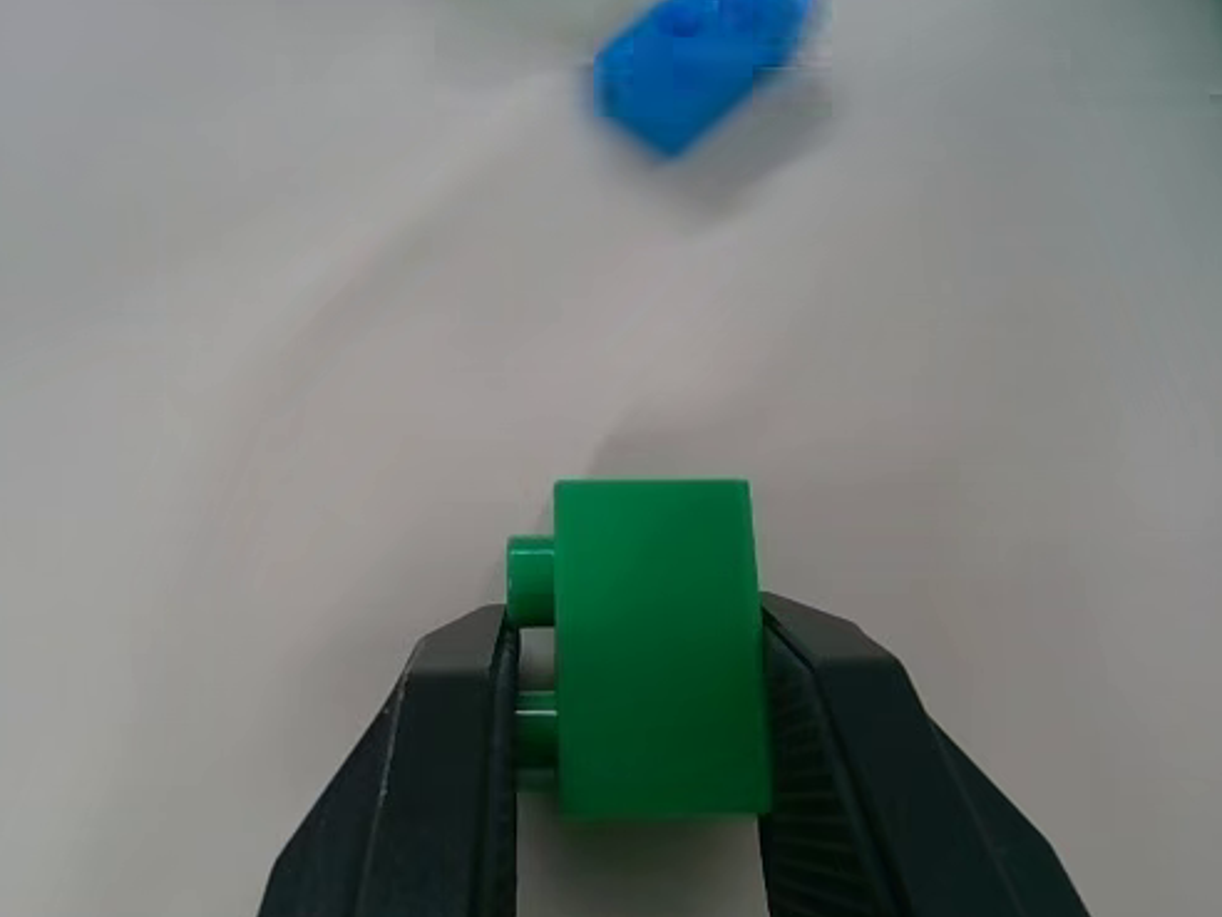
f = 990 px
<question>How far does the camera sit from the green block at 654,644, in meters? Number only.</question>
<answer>0.09</answer>
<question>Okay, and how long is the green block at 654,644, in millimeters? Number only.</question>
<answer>30</answer>
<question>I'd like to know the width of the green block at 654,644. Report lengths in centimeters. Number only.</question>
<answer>2</answer>
